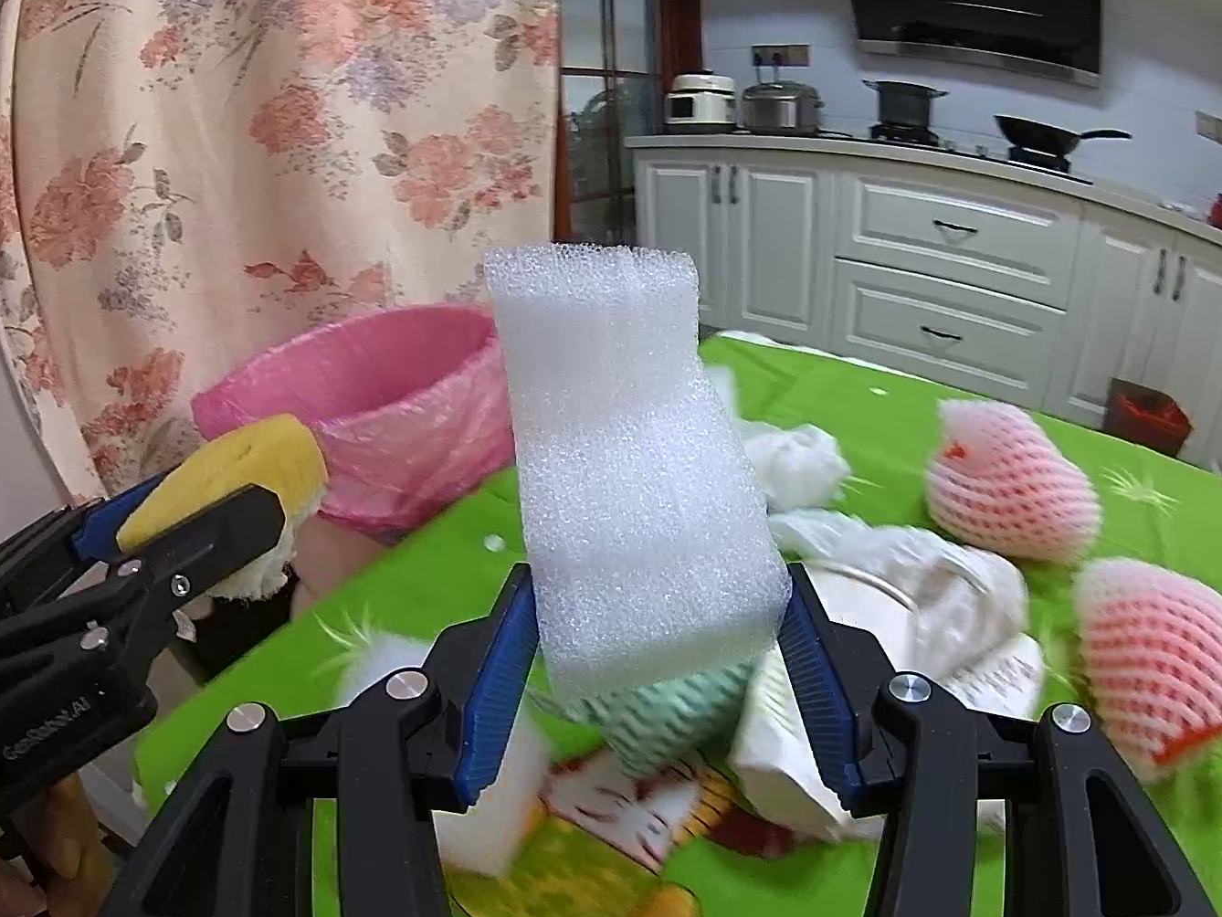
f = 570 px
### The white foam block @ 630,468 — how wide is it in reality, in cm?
5.0 centimetres.

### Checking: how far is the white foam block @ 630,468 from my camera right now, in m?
0.120 metres.

